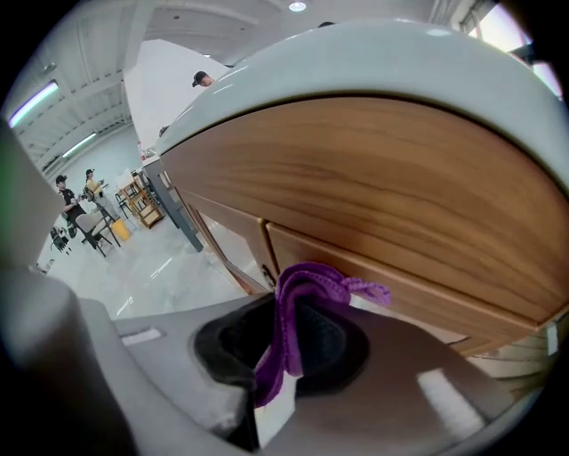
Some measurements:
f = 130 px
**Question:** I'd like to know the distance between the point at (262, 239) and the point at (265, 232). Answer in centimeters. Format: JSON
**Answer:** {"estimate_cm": 1.1}

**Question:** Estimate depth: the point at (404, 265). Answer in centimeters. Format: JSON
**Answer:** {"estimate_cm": 6.3}

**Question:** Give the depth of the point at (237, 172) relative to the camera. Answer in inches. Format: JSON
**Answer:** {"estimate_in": 3.9}

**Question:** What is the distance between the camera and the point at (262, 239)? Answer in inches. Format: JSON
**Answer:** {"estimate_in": 5.3}

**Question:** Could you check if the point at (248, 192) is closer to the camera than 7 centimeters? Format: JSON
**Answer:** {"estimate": false}

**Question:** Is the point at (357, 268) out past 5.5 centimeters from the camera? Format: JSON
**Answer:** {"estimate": true}

